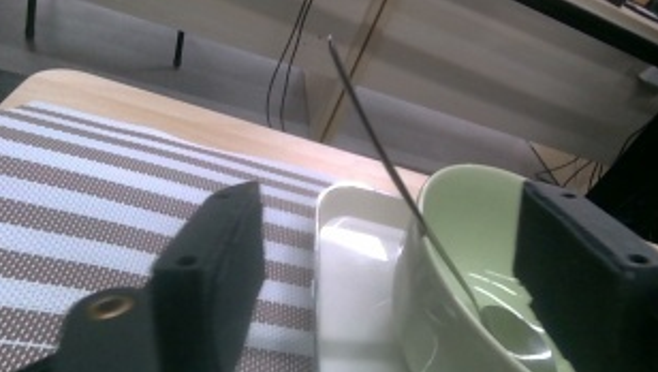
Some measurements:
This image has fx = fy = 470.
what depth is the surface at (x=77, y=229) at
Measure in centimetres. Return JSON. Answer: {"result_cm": 18.8}
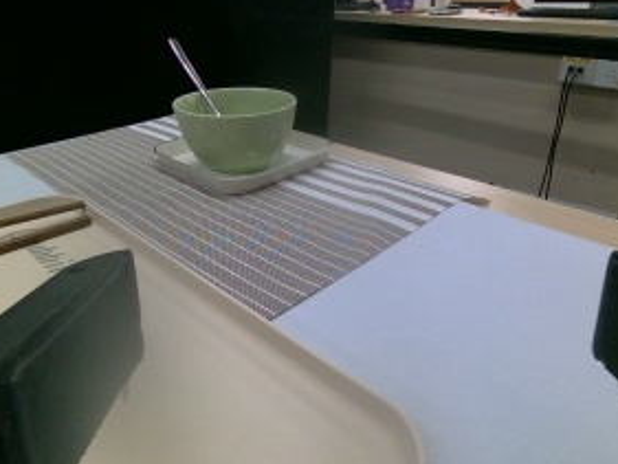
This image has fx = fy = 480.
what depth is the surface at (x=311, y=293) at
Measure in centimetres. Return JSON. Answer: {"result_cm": 29.7}
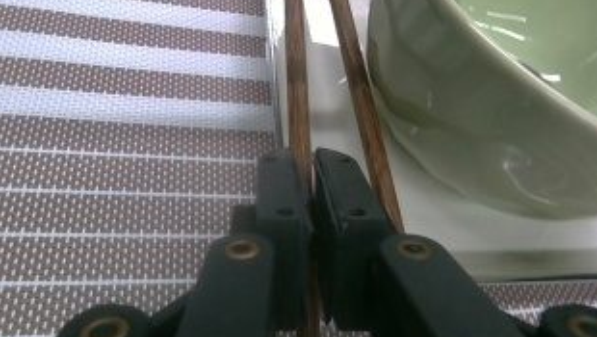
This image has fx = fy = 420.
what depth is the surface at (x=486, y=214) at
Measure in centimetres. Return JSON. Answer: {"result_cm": 14.8}
